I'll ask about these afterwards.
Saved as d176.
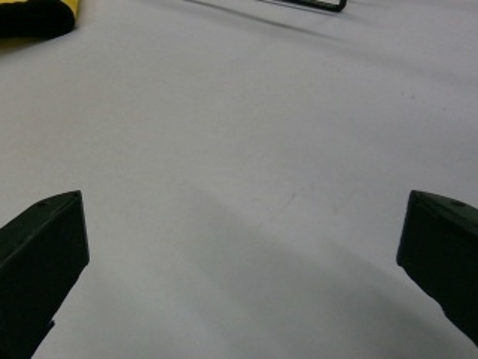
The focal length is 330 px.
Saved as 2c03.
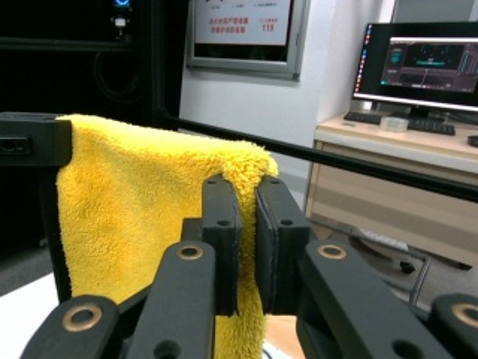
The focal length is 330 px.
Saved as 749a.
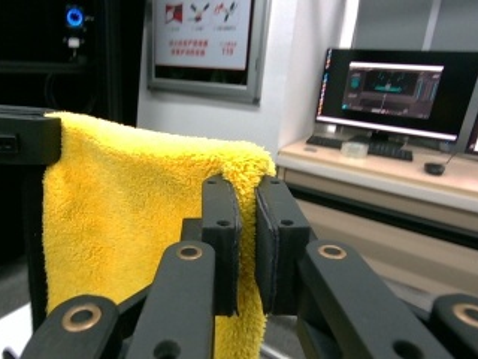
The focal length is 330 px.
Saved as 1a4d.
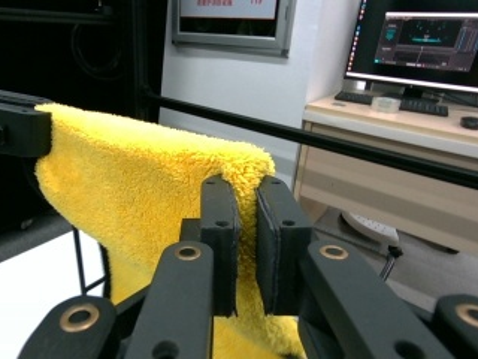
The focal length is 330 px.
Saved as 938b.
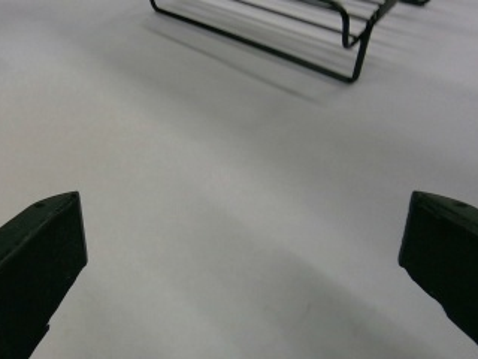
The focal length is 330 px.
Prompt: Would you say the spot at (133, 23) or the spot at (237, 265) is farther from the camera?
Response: spot at (133, 23)

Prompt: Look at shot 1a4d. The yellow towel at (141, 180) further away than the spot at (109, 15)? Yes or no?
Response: No

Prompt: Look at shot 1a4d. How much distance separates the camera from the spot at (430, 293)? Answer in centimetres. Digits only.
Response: 145

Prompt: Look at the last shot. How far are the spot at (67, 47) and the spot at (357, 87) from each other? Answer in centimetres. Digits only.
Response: 24

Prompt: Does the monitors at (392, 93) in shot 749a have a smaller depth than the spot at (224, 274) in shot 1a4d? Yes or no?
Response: No

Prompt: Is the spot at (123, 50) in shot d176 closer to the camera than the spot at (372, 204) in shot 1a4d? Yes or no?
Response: Yes

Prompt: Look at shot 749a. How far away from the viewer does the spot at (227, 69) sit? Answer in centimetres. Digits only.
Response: 138

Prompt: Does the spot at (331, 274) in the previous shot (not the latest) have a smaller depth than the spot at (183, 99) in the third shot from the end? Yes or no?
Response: Yes

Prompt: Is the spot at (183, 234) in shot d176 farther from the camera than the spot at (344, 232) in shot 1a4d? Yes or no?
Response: No

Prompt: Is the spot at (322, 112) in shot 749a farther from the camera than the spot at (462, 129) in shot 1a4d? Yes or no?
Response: Yes

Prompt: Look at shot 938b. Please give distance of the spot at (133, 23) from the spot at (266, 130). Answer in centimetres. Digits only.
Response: 18

